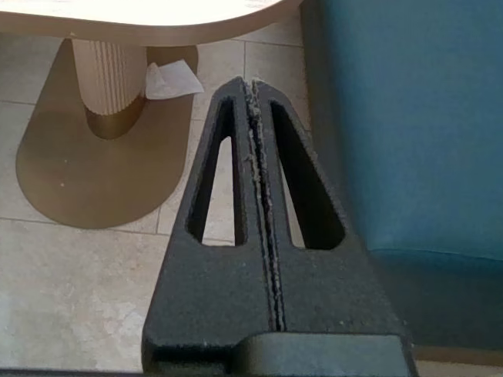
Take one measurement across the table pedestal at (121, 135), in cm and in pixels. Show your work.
Real size ≈ 37.9 cm
Edge pixels: (28, 125), (186, 142)
Size in pixels = √((186 − 28)² + (142 − 125)²) = 159 px
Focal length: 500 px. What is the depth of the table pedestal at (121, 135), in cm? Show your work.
Distance from the camera = focal length × real size ÷ size in pixels = 500 × 37.9 ÷ 159 = 119.2 cm
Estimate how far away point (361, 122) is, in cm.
71.8
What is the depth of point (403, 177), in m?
0.640
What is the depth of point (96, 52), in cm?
97.3
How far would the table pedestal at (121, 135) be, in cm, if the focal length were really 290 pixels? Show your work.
Distance from the camera = focal length × real size ÷ size in pixels = 290 × 37.9 ÷ 159 = 69.1 cm
